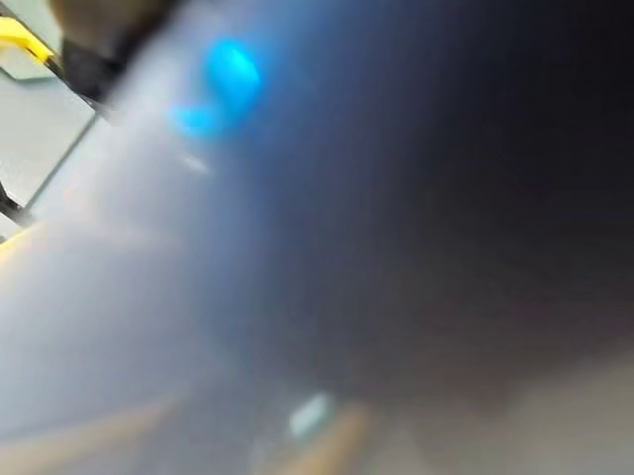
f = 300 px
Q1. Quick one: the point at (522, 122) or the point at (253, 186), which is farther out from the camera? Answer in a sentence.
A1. Looking at the point at (253, 186) and the point at (522, 122), the one further back is the point at (253, 186).

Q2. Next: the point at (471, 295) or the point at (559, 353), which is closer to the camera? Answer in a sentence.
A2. Of the point at (471, 295) and the point at (559, 353), the one in front from the camera's view is the point at (471, 295).

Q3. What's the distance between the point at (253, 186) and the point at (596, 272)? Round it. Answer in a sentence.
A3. The distance of the point at (253, 186) from the point at (596, 272) is about 6 inches.

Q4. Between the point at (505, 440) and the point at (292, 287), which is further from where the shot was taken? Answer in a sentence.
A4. Of the point at (292, 287) and the point at (505, 440), the more remote from the camera is the point at (505, 440).

